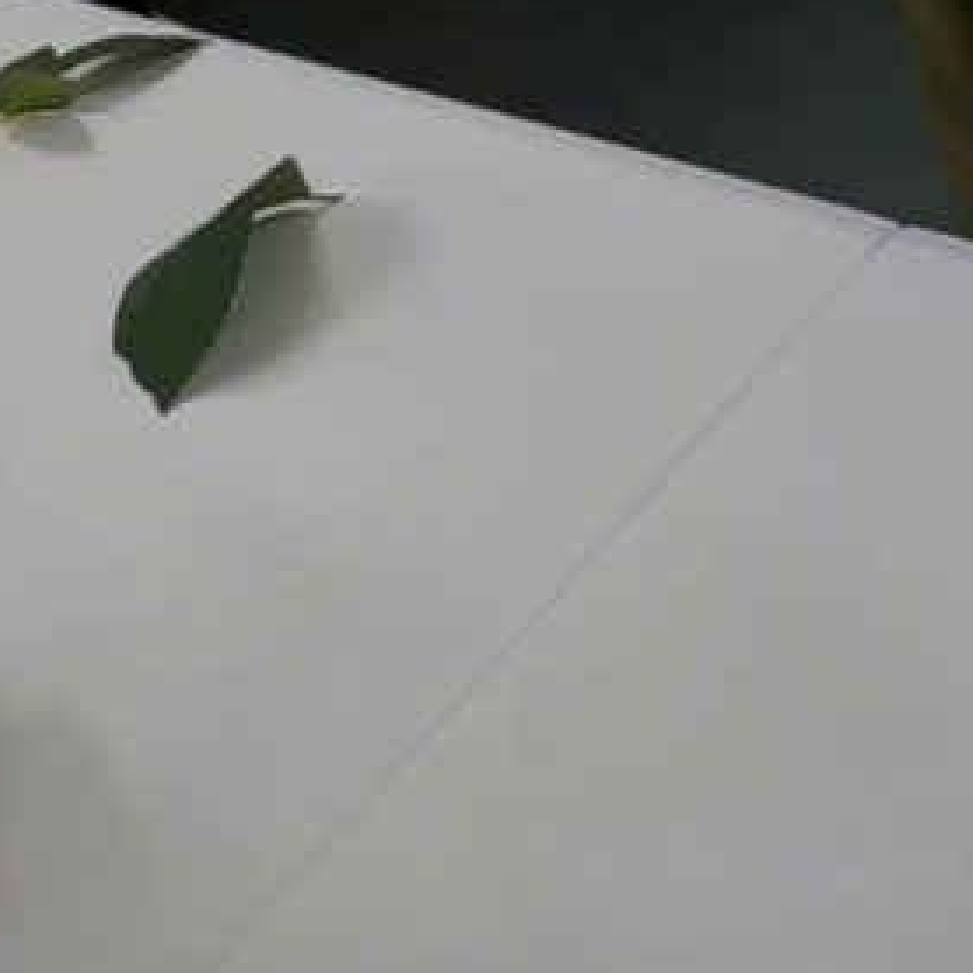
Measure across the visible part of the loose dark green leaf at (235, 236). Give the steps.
True size ≈ 9.3 cm
Endpoints: (130, 376), (292, 161)
Size in the image = √((292 - 130)² + (376 - 161)²) = 269 px
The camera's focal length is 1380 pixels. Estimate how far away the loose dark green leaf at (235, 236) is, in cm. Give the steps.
Distance = focal length × true size / size in the image = 1380 × 9.3 / 269 = 47.7 cm
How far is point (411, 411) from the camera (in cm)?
42.1
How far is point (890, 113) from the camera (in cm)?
163.8
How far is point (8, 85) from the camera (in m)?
0.638
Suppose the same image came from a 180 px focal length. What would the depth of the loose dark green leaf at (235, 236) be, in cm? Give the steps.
Distance = focal length × true size / size in the image = 180 × 9.3 / 269 = 6.2 cm
